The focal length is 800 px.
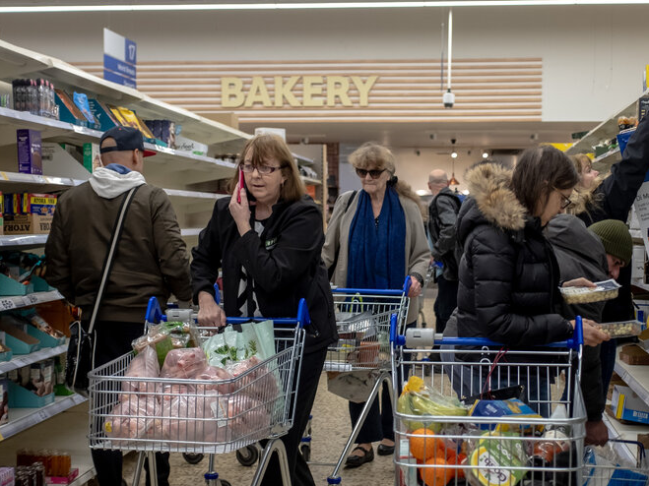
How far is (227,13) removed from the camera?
13426 mm

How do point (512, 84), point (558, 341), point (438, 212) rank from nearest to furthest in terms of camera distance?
point (558, 341) → point (438, 212) → point (512, 84)

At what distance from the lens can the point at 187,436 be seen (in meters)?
2.24

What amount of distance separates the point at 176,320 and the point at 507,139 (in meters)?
14.1

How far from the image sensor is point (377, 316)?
3.41 m

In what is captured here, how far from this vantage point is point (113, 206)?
3.39m

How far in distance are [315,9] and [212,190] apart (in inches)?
264

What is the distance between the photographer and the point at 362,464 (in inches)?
176

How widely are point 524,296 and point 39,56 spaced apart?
2.66m

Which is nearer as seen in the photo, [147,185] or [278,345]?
[278,345]

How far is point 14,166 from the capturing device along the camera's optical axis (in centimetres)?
452

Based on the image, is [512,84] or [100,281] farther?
[512,84]

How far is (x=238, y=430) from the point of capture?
2334 millimetres

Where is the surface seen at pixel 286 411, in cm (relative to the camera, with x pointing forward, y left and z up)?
(261, 12, -55)

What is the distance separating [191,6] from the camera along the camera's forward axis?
37.6 ft

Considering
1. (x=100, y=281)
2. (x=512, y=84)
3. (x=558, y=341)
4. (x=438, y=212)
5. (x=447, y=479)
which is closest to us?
(x=447, y=479)

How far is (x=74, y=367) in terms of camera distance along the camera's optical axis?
131 inches

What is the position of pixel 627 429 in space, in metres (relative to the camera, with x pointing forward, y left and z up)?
(4.35, -1.70, -1.05)

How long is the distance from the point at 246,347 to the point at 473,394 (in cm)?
73

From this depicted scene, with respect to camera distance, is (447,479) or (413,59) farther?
(413,59)

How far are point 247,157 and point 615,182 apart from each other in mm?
1687

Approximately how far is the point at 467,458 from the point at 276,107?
11.7 meters

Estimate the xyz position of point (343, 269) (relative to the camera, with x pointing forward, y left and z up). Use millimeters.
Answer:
(4429, -105, -145)
